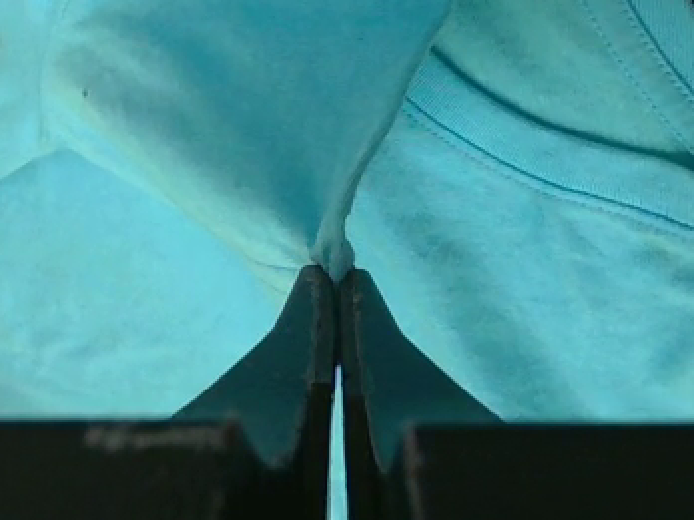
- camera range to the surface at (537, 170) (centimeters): 22
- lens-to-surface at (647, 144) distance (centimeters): 20
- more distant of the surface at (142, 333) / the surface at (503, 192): surface at (142, 333)
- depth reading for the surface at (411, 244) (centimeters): 25
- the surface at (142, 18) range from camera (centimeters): 22
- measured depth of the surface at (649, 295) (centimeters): 22
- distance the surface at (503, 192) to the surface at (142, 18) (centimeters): 12
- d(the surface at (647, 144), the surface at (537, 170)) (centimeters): 3
